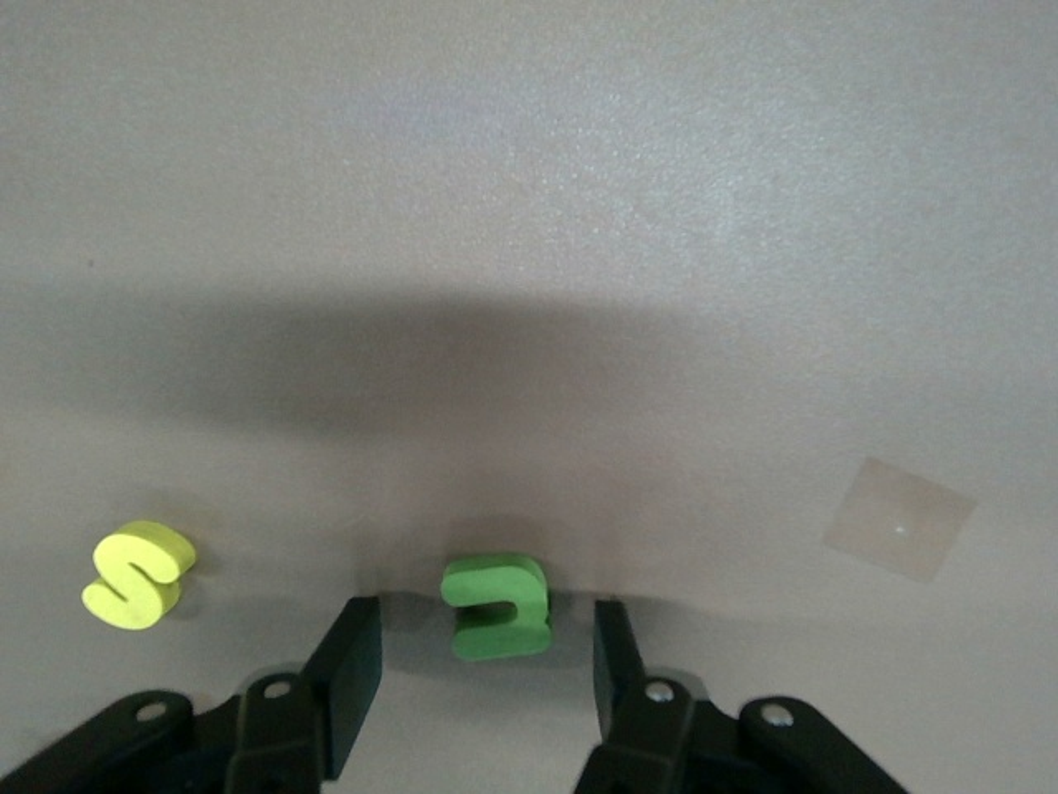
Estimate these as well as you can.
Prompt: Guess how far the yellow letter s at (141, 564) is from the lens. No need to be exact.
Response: 15 cm.

